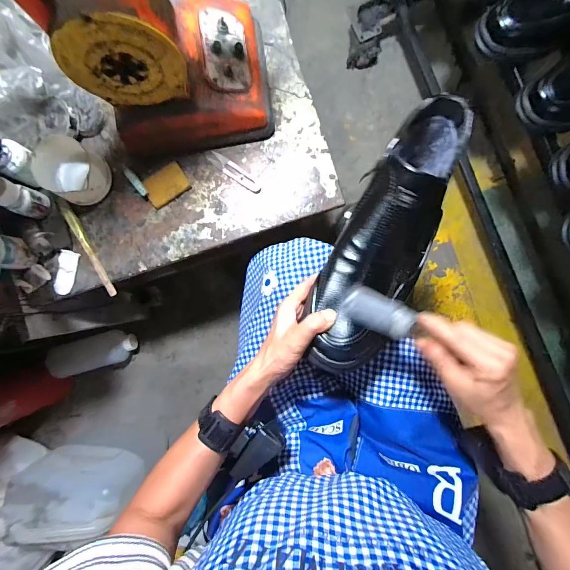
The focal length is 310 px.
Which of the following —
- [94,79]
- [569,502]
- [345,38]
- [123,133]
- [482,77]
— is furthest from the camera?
[345,38]

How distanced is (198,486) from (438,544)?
0.23 meters

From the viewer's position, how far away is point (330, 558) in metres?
0.23

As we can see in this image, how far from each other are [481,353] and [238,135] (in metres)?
0.44

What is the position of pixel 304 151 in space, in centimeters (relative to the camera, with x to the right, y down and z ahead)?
(3.1, -21.8, 51.4)

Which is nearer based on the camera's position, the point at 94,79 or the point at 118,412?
the point at 94,79

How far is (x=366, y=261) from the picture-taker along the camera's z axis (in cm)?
31.2

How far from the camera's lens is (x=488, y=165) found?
0.88 m

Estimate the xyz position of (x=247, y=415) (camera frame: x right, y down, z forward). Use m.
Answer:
(-0.042, 0.146, 0.353)

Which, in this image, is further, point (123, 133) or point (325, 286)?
point (123, 133)

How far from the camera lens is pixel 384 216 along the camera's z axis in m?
0.30

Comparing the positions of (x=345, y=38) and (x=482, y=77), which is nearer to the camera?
(x=482, y=77)

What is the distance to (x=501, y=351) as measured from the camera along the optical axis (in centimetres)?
28.8

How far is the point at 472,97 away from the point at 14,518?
1.34 metres

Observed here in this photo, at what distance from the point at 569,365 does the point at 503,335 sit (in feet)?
0.50

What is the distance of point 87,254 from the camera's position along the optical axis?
0.51 meters

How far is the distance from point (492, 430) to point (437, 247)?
672mm

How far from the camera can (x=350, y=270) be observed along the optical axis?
0.32 metres

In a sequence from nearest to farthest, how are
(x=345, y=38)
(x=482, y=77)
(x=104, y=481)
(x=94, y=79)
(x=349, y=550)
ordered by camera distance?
(x=349, y=550)
(x=94, y=79)
(x=104, y=481)
(x=482, y=77)
(x=345, y=38)

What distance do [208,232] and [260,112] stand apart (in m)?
0.20

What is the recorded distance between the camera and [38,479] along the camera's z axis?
645 millimetres

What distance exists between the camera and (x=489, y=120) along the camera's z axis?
30.09 inches

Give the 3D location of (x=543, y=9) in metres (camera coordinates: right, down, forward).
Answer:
(0.382, -0.408, 0.463)
